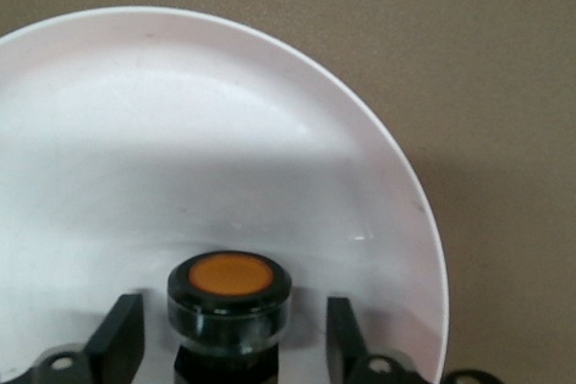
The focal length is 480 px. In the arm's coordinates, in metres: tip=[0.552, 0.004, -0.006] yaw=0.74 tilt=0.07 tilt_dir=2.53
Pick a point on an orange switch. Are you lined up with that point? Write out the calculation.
Orange switch: at (230, 300)
Spot straight below the gripper: (237, 320)
Error right in the picture ~ 0.001 m
Error up in the picture ~ 0.022 m
Picture right, in the arm's axes = (cos(yaw), sin(yaw)) = (cos(0.74), sin(0.74)) = (0.738, 0.674)
Picture up, in the arm's axes = (-sin(yaw), cos(yaw)) = (-0.674, 0.738)
Move = error right * picture right + error up * picture up = 0.001 * (0.738, 0.674) + 0.022 * (-0.674, 0.738) = (-0.014, 0.017) m
Target = tip + move = (0.552, 0.004) + (-0.014, 0.017) = (0.538, 0.021) m
Length of the move = sqrt((-0.014)**2 + 0.017**2) = 0.022 m
Lined up (within 0.02 m)? 0.022 >= 0.02, so no
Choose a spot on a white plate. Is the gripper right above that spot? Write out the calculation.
White plate: at (120, 135)
Spot straight below the gripper: (237, 320)
Error right in the picture ~ -0.036 m
Error up in the picture ~ 0.066 m
Picture right, in the arm's axes = (cos(yaw), sin(yaw)) = (cos(0.74), sin(0.74)) = (0.738, 0.674)
Picture up, in the arm's axes = (-sin(yaw), cos(yaw)) = (-0.674, 0.738)
Move = error right * picture right + error up * picture up = -0.036 * (0.738, 0.674) + 0.066 * (-0.674, 0.738) = (-0.071, 0.024) m
Target = tip + move = (0.552, 0.004) + (-0.071, 0.024) = (0.481, 0.028) m
Length of the move = sqrt((-0.071)**2 + 0.024**2) = 0.075 m
Lined up (within 0.02 m)? 0.075 >= 0.02, so no
